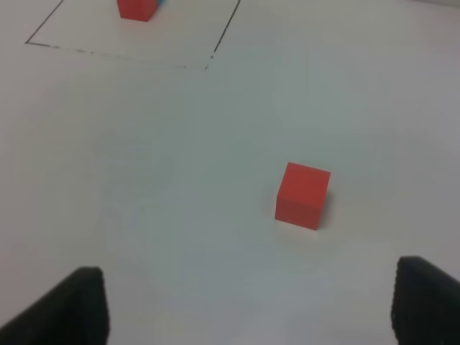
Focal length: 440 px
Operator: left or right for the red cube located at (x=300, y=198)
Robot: right
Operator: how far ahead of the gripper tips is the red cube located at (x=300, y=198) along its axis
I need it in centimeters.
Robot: 23.4
